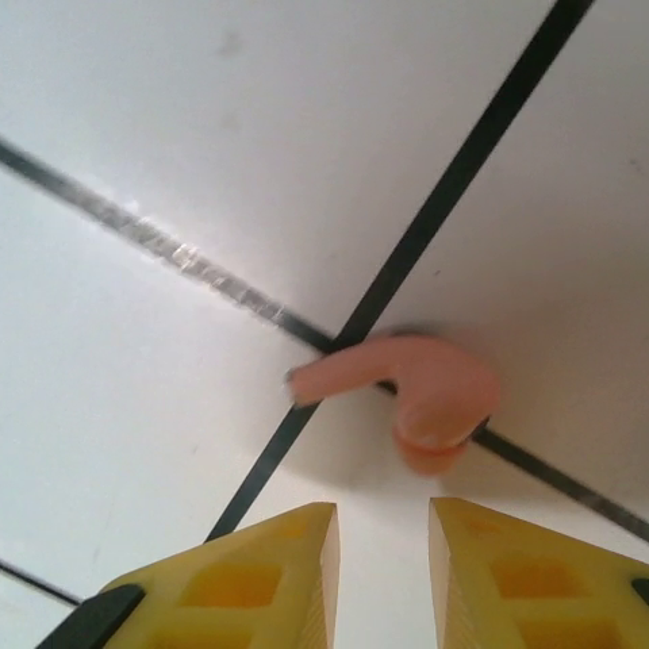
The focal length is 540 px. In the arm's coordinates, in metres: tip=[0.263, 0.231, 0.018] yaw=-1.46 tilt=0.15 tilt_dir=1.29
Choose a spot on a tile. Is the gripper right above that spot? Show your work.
Tile: at (279, 131)
Spot straight below the gripper: (388, 491)
Gap right in the picture ≈ -0.014 m
Gap up in the picture ≈ 0.065 m
Picture right, in the arm's axes = (cos(yaw), sin(yaw)) = (cos(-1.46), sin(-1.46)) = (0.111, -0.994)
Picture up, in the arm's axes = (-sin(yaw), cos(yaw)) = (0.994, 0.111)
Move = gap right × picture right + gap up × picture up = -0.014 × (0.111, -0.994) + 0.065 × (0.994, 0.111) = (0.063, 0.021) m
New position = tip + move = (0.263, 0.231) + (0.063, 0.021) = (0.326, 0.252) m
Length of the move = √(0.063² + 0.021²) = 0.066 m
Lined up (within 0.02 m)? 0.066 ≥ 0.02, so no
